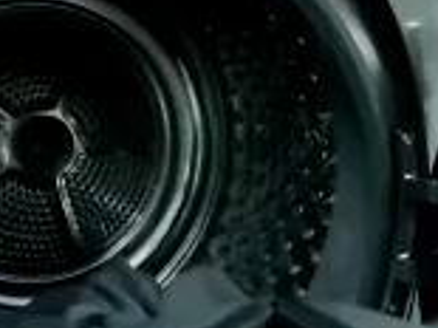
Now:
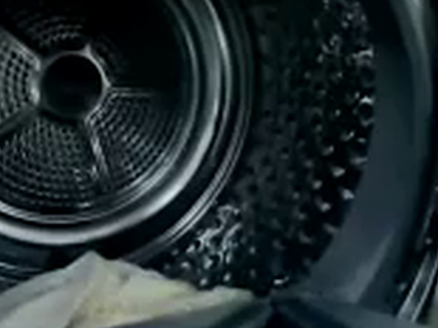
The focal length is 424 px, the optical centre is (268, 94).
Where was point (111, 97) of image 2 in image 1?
[82, 157]
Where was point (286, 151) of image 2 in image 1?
[258, 211]
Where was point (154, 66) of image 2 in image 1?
[125, 125]
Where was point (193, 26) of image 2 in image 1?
[165, 85]
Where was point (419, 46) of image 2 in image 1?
[375, 119]
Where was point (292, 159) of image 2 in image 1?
[264, 219]
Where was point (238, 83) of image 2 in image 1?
[210, 142]
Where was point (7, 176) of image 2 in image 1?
out of view
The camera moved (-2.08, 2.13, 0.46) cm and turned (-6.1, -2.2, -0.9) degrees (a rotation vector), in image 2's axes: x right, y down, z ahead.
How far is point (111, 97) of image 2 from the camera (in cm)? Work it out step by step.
Same point in image 1: (82, 157)
Lens distortion: too large to triangulate
Depth ≈ 64.6 cm
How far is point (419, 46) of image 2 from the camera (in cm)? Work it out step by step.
Same point in image 1: (375, 119)
Lens distortion: too large to triangulate
Depth ≈ 32.2 cm
